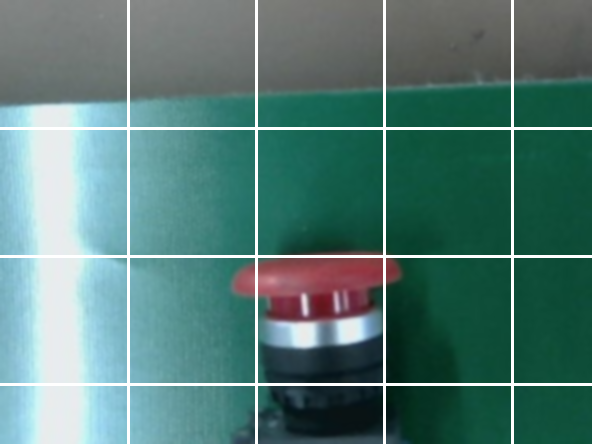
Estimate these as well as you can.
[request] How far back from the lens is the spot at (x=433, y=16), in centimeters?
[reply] 26.1 centimeters
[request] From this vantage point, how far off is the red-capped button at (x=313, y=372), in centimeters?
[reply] 17.5 centimeters
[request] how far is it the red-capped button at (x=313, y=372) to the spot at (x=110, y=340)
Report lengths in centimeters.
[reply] 6.0 centimeters
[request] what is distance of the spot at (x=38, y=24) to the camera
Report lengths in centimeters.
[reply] 27.9 centimeters
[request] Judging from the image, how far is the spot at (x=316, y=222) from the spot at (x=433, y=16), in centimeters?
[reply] 10.7 centimeters
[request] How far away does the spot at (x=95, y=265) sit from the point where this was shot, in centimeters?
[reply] 20.3 centimeters
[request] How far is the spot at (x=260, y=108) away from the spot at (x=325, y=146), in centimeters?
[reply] 2.0 centimeters
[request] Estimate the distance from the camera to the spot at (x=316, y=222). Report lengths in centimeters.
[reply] 19.6 centimeters
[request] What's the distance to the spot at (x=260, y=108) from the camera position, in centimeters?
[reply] 19.8 centimeters
